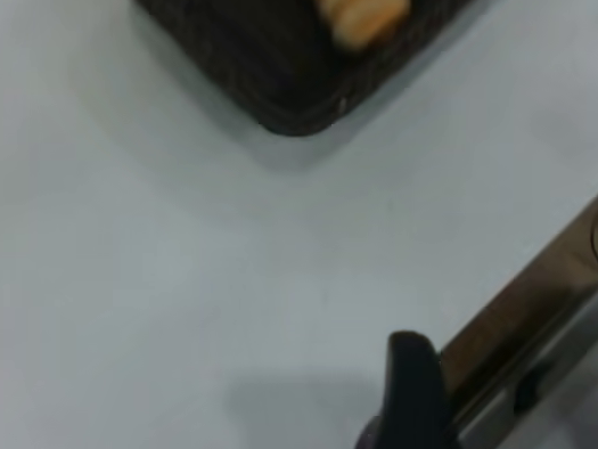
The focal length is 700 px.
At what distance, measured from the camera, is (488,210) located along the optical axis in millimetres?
543

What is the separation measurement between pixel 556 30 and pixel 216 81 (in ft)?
0.939

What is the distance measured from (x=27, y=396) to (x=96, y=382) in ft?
0.161

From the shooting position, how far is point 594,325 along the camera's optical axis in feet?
3.186

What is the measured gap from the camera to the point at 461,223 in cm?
54.1

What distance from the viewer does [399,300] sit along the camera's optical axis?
0.529 meters

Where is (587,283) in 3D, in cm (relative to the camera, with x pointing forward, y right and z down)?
(138.5, 56.9, 11.6)

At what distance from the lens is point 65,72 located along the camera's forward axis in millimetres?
554

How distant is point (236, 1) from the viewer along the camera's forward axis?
0.551m

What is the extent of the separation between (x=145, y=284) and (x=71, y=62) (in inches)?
7.36

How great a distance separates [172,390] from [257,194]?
0.160 meters

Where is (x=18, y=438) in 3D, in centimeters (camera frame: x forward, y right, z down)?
(50.7, -20.1, 15.3)

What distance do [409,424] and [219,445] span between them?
440 mm

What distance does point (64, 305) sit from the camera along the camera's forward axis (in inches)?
20.60

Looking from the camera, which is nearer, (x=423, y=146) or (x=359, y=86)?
(x=359, y=86)

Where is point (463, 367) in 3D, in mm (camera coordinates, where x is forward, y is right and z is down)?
(1349, 316, 276)

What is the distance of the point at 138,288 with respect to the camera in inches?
20.74

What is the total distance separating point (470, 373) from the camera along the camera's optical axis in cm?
135.0

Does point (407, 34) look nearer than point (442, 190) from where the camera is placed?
Yes

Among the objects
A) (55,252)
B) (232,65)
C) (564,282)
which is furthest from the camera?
(564,282)

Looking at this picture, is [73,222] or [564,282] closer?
[73,222]

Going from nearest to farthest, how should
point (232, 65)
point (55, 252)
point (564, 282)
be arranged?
point (232, 65)
point (55, 252)
point (564, 282)

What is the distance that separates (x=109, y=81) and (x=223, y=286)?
0.611ft
